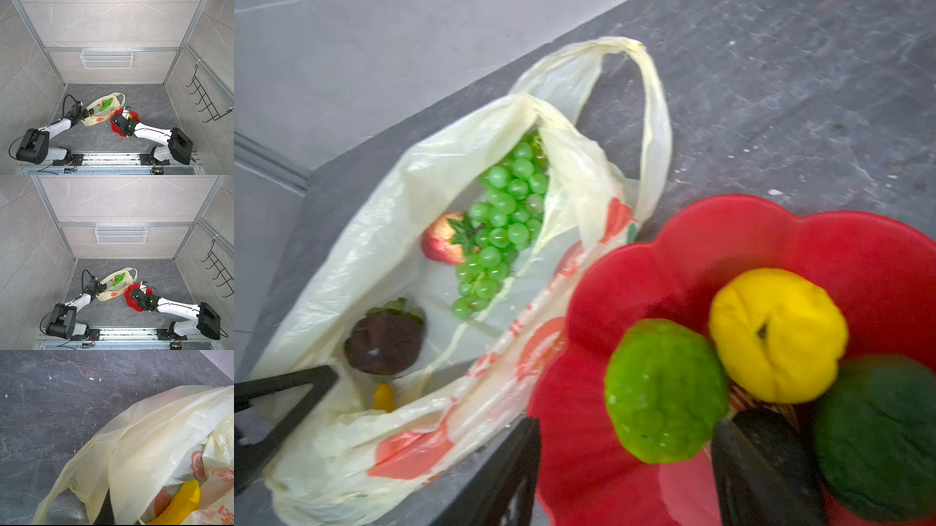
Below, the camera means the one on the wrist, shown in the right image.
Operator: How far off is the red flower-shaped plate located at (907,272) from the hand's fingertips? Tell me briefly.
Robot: Estimated at 6.5 inches.
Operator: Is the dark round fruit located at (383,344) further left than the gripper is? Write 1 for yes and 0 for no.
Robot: 1
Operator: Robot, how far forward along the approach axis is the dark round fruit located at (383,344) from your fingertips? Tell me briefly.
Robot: Close to 6.1 inches.
